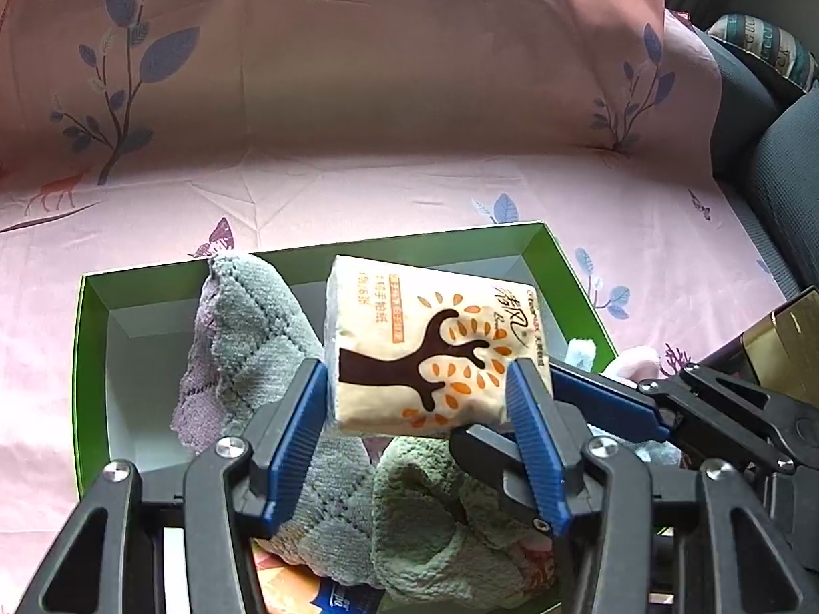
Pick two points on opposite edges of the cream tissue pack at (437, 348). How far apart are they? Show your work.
True span ~ 5.1 cm
Edges: (436, 437), (439, 271)
Apparent span = sqrt((439 - 436)**2 + (437 - 271)**2) = 166 px
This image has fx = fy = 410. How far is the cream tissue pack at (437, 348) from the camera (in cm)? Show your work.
Distance = focal length * true span / apparent span = 410 * 5.1 / 166 = 12.6 cm
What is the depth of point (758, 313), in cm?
41.5
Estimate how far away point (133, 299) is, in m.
0.178
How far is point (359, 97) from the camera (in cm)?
36.5
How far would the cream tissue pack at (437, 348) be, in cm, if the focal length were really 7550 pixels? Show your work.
Distance = focal length * true span / apparent span = 7550 * 5.1 / 166 = 232.0 cm
